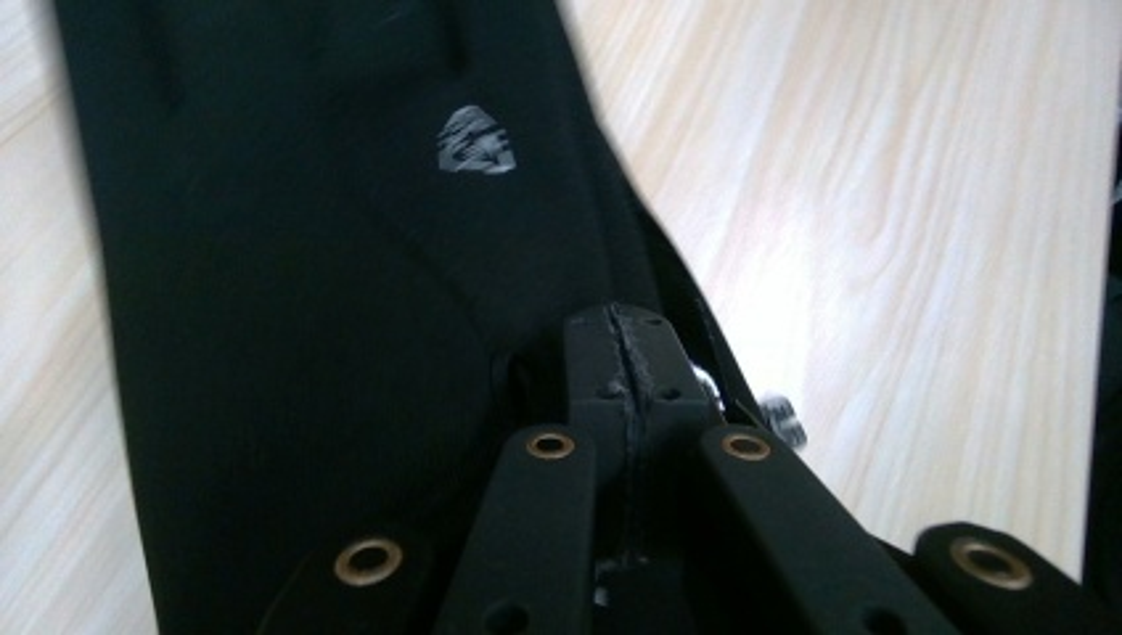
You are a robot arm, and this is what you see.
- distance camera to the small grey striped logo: 0.13 metres.
